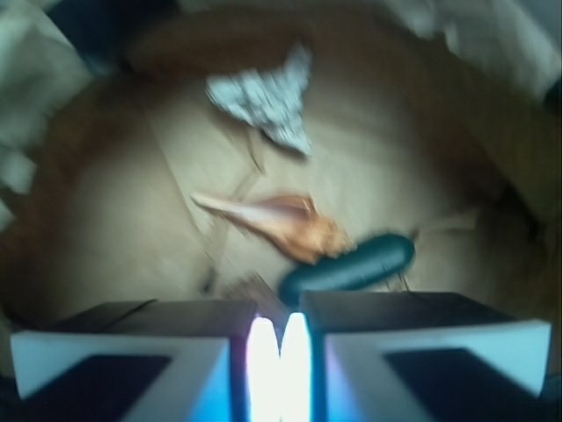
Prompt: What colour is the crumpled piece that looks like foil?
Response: It is silvery grey.

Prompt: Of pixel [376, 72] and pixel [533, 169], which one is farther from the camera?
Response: pixel [376, 72]

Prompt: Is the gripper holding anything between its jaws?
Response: No, nothing

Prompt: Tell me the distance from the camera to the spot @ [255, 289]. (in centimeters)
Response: 16.1cm

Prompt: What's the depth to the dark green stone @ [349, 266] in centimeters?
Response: 15.1cm

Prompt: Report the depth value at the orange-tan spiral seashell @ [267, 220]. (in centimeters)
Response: 15.3cm

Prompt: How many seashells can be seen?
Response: Just one

